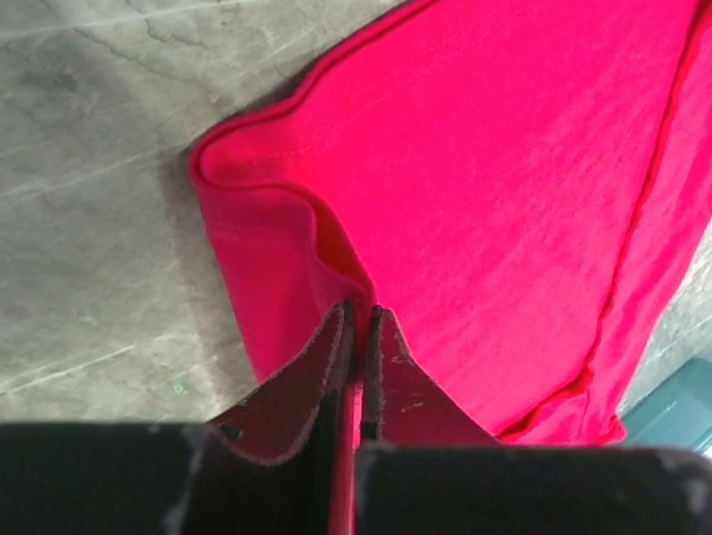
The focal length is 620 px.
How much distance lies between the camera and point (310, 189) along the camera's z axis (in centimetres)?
19.4

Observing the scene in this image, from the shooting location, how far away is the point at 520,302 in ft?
1.14

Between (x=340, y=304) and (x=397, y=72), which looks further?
(x=397, y=72)

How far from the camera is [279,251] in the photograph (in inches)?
7.13

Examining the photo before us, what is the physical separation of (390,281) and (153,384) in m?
0.10

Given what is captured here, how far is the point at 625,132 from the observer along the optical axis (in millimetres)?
284

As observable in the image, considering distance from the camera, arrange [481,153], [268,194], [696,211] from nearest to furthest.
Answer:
[268,194], [481,153], [696,211]

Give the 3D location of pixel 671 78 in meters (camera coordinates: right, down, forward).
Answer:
(0.146, -0.087, 0.274)

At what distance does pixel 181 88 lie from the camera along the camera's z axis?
0.493 ft

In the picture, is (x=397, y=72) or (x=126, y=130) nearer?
(x=126, y=130)

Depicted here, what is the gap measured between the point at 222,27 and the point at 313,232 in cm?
5.8

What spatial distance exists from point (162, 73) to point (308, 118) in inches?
1.67

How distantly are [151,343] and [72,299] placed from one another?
36 millimetres

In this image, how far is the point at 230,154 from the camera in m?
0.17

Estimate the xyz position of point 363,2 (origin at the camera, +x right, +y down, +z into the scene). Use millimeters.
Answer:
(2, -70, 161)

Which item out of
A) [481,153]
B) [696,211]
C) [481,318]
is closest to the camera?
[481,153]

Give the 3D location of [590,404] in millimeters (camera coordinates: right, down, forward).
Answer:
(225, 131, 587)

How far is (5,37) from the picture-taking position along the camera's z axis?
12.3 centimetres

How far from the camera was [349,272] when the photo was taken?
16.4cm

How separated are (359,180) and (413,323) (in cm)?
10.7

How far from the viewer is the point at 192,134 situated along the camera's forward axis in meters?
0.16

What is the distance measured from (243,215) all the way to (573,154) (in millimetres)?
166

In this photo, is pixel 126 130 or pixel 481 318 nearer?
pixel 126 130
